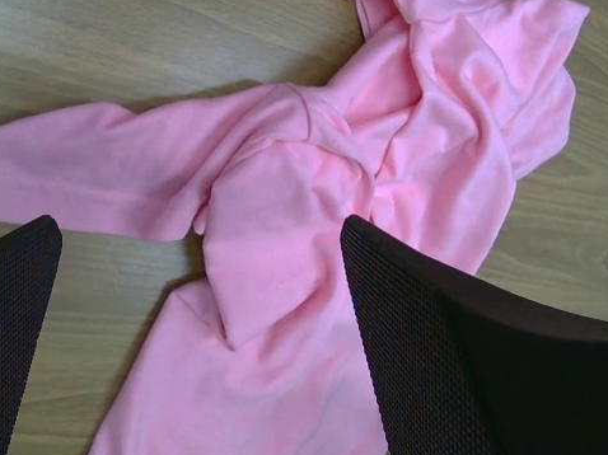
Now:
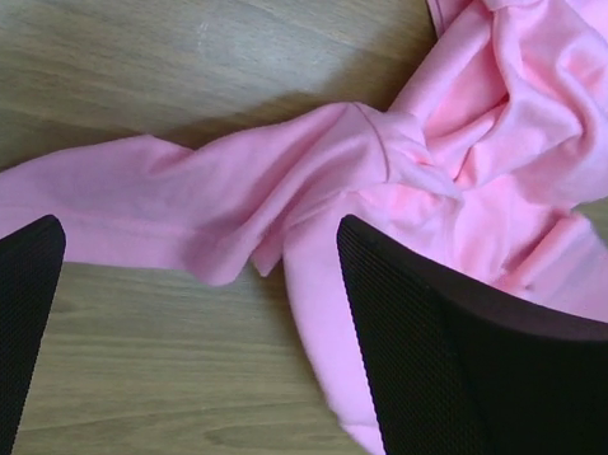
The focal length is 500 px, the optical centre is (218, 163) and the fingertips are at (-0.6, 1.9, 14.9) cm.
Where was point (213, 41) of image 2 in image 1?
[164, 42]
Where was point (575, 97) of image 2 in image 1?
[474, 101]
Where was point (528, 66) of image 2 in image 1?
[438, 72]
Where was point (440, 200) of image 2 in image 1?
[356, 174]
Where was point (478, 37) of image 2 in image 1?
[395, 39]
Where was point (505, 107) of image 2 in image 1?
[418, 104]
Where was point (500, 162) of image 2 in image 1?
[413, 158]
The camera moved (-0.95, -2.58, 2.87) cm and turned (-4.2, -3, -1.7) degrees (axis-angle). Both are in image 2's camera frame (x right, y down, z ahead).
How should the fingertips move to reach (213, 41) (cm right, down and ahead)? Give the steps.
In image 1: (164, 42)
Lens distortion: small
With the camera's turn undone = (164, 42) rotated by (4.2, 3, 1.7) degrees = (194, 2)
Disparity in y = 2 - 41 = -39 px
Pixels from centre = 2 - 163 = -161 px
Depth = (focal length * move down - pixels from centre * move ahead) / disparity = (500 * (-2.58) - (-161) * 2.87) / (-39) = (-1290 - (-462.07)) / (-39) = -827.93 / (-39) = 21.2 cm
Right of the camera = (x - centre x) * depth / focal length = (213 - 218) * 21.2 / 500 = -0.2 cm
Down from the camera = (y - centre y) * depth / focal length = (41 - 163) * 21.2 / 500 = -5.2 cm
From the fingertips = (right, down, depth) - fingertips = (-0.2, -5.2, 21.2) - (-0.6, 1.9, 14.9) = (0.4, -7.1, 6.3) cm
Between the fingers? no
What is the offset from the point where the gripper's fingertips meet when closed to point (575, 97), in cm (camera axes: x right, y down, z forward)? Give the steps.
In image 1: (474, 101)
Lens distortion: small
With the camera's turn undone = (474, 101) rotated by (4.2, 3, 1.7) degrees = (514, 69)
Disparity in x = 514 - 575 = -61 px
Pixels from centre = 514 - 218 = 296 px
Depth = (focal length * move right - pixels from centre * move ahead) / disparity = (500 * (-0.95) - 296 * 2.87) / (-61) = (-475 - 849.52) / (-61) = -1324.52 / (-61) = 21.7 cm
Right of the camera: about 15.8 cm
Down from the camera: about -2.9 cm
From the fingertips = (right, down, depth) - fingertips = (15.8, -2.9, 21.7) - (-0.6, 1.9, 14.9) = (16.4, -4.8, 6.8) cm
Between the fingers? no
